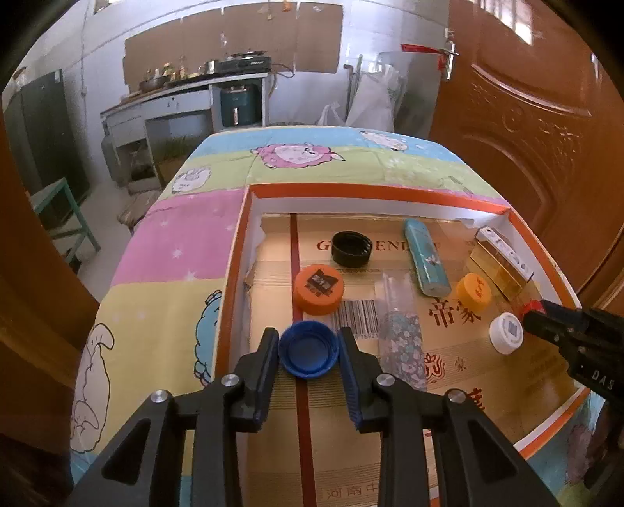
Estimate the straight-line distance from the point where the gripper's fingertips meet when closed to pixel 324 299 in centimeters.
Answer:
2.1

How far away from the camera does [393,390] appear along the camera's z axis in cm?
7.0

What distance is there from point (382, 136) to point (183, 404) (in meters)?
0.517

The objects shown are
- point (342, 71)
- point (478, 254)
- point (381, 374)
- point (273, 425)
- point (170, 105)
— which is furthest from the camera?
point (342, 71)

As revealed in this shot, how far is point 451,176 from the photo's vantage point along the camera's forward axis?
322 mm

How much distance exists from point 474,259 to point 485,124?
68.4 cm

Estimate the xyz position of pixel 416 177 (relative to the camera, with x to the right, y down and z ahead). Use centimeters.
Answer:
(15.0, -13.4, 29.5)

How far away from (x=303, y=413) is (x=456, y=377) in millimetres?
94

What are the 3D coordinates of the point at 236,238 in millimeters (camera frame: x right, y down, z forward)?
(-46, -22, 145)

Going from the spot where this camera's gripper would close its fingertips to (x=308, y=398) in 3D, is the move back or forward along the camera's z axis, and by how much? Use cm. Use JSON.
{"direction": "back", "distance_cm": 2.0}

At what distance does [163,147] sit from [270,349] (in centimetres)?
192.2

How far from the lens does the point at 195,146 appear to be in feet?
4.737

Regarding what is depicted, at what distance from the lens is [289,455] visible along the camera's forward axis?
9.2 cm

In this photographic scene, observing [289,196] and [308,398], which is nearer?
[308,398]

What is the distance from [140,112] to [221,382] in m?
1.768

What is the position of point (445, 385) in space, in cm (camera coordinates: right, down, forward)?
(8.1, 6.7, 11.5)

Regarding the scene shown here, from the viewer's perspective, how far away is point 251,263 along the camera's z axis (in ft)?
0.548

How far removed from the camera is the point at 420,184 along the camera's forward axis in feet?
0.923

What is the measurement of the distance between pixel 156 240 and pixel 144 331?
9.4 cm

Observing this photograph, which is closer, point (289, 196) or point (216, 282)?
point (216, 282)

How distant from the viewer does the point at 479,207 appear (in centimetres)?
21.1

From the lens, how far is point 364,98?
1101mm

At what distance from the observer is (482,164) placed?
1.847 ft

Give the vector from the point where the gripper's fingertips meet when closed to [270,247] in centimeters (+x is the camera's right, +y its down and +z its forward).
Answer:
(-2.9, -5.3, 5.0)

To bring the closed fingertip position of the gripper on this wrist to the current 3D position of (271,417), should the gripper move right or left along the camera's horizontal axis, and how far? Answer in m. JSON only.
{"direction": "left", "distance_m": 0.019}

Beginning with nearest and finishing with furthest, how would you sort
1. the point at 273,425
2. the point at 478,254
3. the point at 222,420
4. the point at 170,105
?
the point at 222,420
the point at 273,425
the point at 478,254
the point at 170,105
